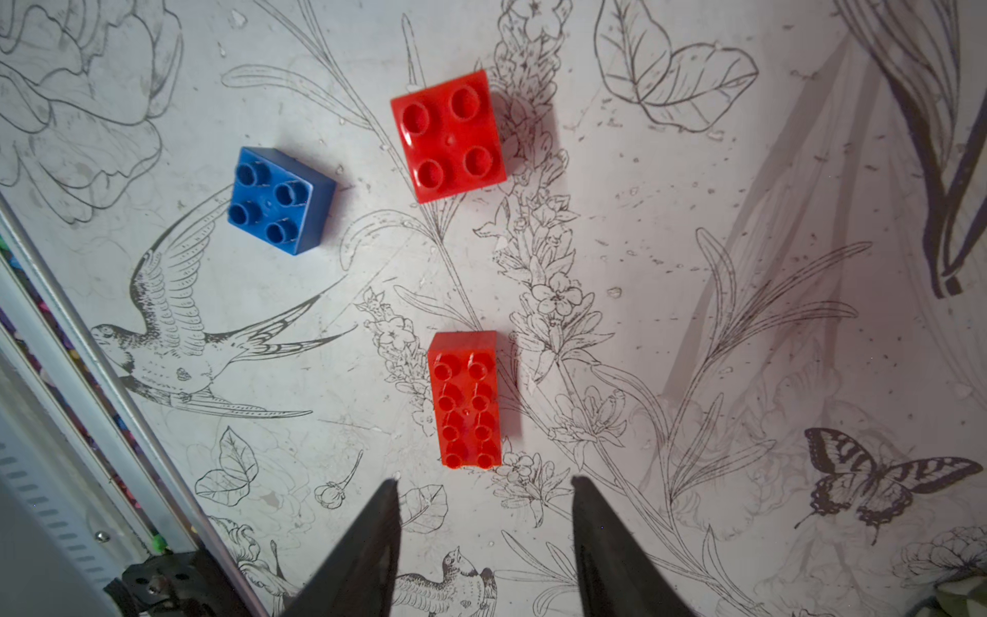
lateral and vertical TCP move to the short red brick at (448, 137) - Left: 13 mm, up: 82 mm.
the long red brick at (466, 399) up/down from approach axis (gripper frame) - Down: 27 mm.
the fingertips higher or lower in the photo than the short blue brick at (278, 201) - Lower.
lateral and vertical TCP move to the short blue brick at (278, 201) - Left: 84 mm, up: 59 mm.
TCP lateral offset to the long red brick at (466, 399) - Left: 10 mm.
